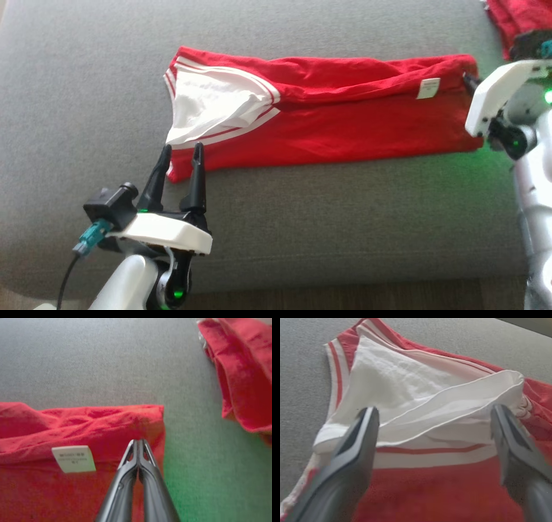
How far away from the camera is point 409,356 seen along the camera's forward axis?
23.1 centimetres

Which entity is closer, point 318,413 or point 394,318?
point 318,413

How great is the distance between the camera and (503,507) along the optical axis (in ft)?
0.590

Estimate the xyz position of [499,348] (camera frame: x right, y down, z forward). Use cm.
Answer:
(10.8, -9.2, 35.2)

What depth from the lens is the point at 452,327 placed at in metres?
0.347

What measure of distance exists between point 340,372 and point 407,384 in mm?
57

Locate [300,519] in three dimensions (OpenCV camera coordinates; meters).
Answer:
(-0.026, 0.023, 0.069)

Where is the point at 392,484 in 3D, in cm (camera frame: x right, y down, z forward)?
(-1.3, 3.5, 16.1)

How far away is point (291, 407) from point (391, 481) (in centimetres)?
8.8

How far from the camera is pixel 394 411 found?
188 mm

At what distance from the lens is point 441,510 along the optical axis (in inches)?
6.53

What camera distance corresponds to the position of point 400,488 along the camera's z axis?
0.533 feet

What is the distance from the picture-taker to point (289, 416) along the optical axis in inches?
7.48

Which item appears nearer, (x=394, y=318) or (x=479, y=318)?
(x=394, y=318)

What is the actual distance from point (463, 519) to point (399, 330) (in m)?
0.203

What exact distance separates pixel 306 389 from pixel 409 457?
0.094 meters

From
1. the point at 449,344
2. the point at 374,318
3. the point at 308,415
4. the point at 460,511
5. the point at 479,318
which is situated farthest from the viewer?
the point at 479,318

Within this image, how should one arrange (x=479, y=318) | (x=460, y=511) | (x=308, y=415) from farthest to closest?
(x=479, y=318)
(x=308, y=415)
(x=460, y=511)

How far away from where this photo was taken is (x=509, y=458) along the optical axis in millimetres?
82

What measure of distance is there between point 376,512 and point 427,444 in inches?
1.99

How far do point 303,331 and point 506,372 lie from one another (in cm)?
17.5

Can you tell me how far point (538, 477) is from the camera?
2.96 inches

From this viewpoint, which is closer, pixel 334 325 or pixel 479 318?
pixel 334 325
